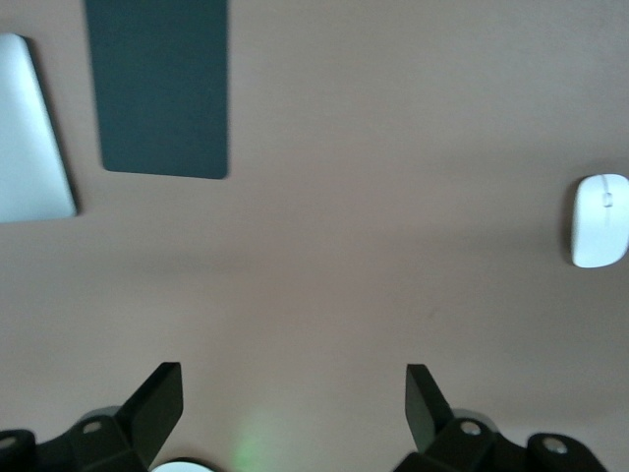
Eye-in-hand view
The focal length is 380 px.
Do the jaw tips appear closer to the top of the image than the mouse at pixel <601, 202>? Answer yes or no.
no
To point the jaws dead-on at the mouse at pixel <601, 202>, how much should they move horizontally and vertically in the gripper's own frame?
328 millimeters right; 82 millimeters up
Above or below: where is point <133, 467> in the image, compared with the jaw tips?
below
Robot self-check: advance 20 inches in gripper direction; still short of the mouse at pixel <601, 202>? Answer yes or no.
no
